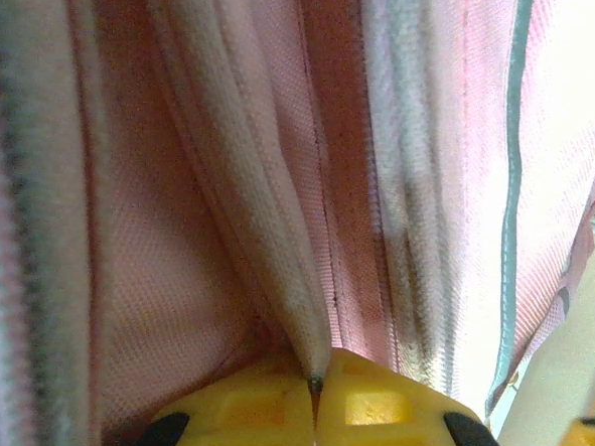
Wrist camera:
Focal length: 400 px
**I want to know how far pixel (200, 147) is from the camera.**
about 7.1 cm

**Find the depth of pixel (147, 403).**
about 7.2 cm

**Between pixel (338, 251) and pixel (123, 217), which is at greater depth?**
pixel (338, 251)

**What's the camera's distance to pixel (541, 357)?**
about 71.4 cm

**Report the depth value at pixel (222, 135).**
about 6.8 cm

